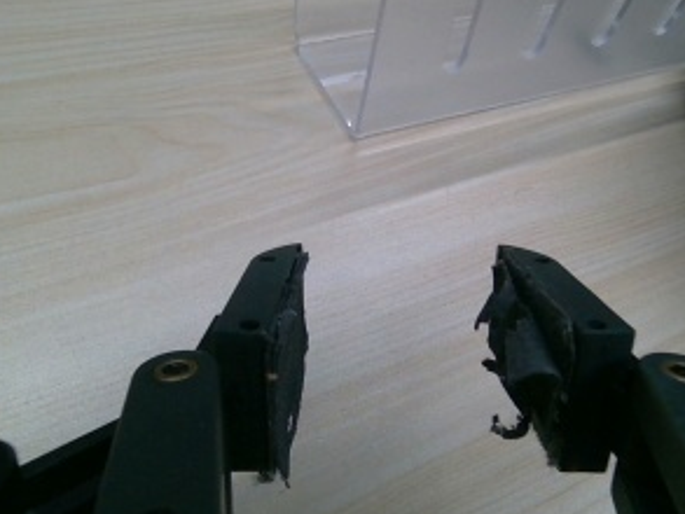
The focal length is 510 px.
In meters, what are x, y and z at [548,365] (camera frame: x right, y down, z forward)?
(0.033, 0.017, 0.079)

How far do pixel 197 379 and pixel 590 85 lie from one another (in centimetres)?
24.5

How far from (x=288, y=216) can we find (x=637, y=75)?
0.200 m

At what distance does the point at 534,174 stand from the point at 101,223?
166 millimetres

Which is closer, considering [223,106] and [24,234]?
[24,234]

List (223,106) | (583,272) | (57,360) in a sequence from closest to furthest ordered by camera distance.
1. (57,360)
2. (583,272)
3. (223,106)

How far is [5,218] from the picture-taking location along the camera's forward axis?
6.53 inches

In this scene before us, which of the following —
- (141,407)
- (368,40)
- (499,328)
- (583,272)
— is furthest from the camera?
(368,40)

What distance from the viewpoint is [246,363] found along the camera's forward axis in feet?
0.246

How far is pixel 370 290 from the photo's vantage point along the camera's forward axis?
0.551 ft

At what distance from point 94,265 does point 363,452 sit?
100 millimetres

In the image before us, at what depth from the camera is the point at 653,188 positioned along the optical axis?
8.44 inches

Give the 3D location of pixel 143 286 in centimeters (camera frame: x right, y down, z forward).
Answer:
(-6.1, 0.9, 15.9)

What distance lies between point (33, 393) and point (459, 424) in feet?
0.387

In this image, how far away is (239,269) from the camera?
0.546 ft

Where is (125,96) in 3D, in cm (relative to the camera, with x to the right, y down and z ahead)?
(-8.6, -6.3, 20.3)

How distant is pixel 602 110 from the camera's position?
239 millimetres

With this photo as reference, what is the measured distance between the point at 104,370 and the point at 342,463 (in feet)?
0.233

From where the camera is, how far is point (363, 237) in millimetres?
180

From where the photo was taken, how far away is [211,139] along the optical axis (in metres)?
0.197

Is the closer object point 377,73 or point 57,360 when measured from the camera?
point 57,360

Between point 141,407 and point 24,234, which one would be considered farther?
point 24,234

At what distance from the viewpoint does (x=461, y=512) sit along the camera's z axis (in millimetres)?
133
